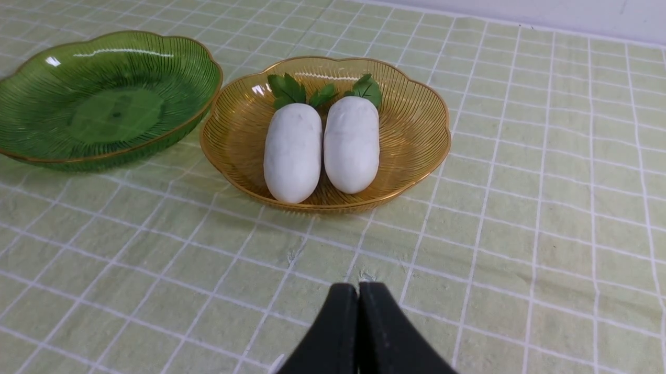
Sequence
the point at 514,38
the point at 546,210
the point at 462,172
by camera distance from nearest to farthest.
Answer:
the point at 546,210
the point at 462,172
the point at 514,38

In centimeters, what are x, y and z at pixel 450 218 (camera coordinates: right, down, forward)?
(10.9, 3.0, 43.8)

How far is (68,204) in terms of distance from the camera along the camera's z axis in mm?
457

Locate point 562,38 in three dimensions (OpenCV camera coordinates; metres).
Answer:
(0.329, -0.214, 0.684)

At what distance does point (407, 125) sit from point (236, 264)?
246 mm

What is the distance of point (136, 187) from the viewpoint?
471mm

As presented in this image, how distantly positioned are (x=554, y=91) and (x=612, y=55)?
139 millimetres

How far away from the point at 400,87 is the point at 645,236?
28.4 centimetres

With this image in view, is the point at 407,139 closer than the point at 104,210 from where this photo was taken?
No

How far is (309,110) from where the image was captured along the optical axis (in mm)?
479

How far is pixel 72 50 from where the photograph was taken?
58.6 cm

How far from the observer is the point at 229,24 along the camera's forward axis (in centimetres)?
72.4

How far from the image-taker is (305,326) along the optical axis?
1.188ft

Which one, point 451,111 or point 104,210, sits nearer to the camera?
point 104,210

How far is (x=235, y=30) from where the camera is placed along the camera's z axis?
0.713 meters

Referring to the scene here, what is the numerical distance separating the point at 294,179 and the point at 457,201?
15.8cm

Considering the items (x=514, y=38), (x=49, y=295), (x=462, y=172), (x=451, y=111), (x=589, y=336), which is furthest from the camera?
(x=514, y=38)

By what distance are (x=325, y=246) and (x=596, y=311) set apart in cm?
22.2

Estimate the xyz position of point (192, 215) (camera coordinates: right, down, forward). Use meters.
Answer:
(-0.130, 0.027, 0.444)

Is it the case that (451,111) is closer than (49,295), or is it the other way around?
(49,295)

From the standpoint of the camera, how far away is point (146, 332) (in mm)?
360

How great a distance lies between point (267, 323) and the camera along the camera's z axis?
0.364 metres

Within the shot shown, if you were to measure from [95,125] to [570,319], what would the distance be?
0.516 metres
